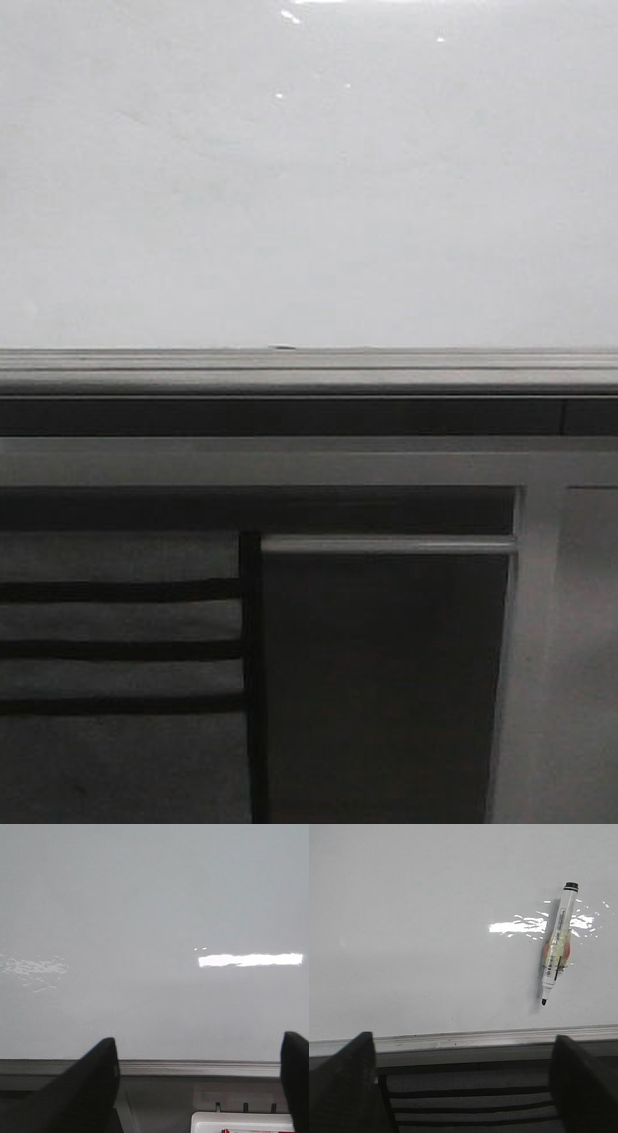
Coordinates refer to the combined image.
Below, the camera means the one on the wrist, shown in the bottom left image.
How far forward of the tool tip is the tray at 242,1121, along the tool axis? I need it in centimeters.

About 25.0 cm.

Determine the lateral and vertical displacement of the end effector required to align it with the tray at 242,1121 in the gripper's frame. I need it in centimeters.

Right 6.3 cm, down 28.9 cm.

